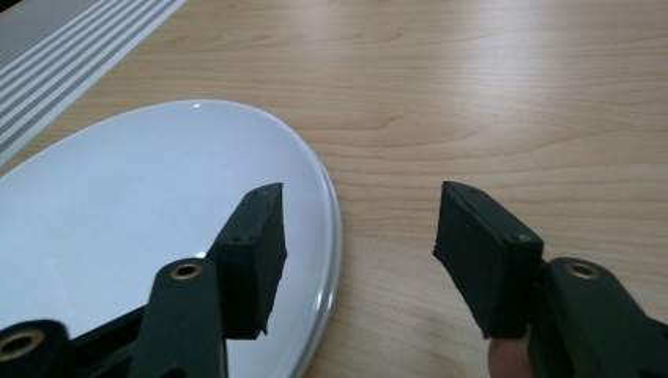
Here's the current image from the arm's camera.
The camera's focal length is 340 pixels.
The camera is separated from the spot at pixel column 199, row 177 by 195 millimetres.
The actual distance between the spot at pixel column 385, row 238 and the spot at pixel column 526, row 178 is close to 76 millimetres.
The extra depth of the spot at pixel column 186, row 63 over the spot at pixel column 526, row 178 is 131 millimetres.
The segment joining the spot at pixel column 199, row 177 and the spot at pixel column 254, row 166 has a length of 36 millimetres.
